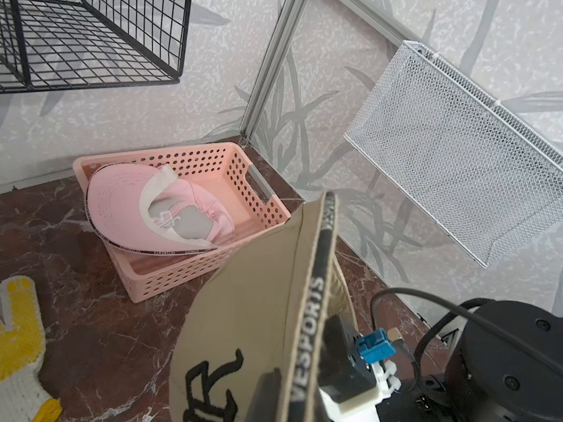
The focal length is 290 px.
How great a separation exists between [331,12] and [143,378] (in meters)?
0.711

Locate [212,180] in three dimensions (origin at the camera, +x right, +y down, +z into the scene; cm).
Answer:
(-14.7, -5.9, 63.5)

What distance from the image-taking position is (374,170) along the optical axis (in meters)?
0.694

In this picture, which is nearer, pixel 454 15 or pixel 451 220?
pixel 454 15

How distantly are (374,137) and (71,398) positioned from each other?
0.623 m

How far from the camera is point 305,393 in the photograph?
0.205 ft

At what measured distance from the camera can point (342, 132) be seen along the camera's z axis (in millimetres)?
712

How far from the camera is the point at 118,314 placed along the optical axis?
40.6 centimetres

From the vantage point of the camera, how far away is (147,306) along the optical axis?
1.406 ft

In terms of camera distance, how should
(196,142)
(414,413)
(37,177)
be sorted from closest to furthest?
(414,413) < (37,177) < (196,142)

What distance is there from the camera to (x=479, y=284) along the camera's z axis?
63.4 cm

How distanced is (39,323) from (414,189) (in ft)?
2.155

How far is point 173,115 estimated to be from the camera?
0.648m

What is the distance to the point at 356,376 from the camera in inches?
5.57

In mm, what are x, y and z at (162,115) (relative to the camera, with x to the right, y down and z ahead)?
(-246, -185, 627)

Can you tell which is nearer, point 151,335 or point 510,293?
point 151,335

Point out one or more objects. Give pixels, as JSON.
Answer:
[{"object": "tan cap", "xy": [241, 324]}]

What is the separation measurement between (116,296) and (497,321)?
0.442 m
